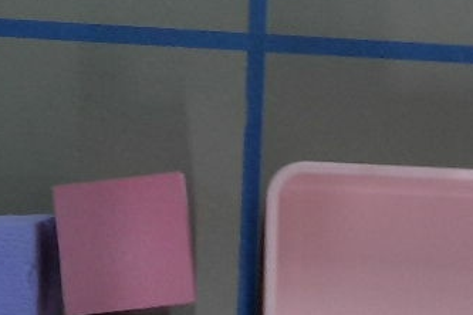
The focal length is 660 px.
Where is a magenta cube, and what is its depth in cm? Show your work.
Location: (121, 227)
Endpoints: (59, 250), (189, 237)
Size in the image = sqrt((189 - 59)^2 + (250 - 237)^2) = 131 px
Actual size: about 5.6 cm
Depth = focal length * actual size / size in the image = 660 * 5.6 / 131 = 28.2 cm
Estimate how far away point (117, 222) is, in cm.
28.0
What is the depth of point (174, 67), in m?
0.36
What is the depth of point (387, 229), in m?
0.34
